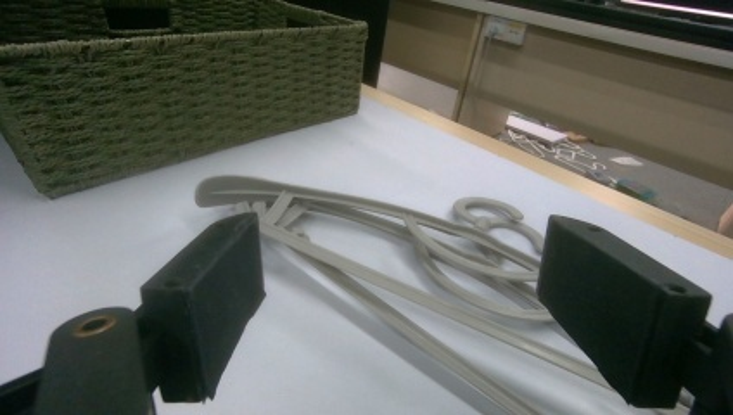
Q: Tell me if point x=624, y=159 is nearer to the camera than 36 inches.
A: no
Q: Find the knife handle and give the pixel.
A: not in frame
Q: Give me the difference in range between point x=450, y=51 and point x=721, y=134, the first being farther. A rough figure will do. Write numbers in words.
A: twenty-one inches
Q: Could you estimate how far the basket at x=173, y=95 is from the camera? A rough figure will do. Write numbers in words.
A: fourteen inches
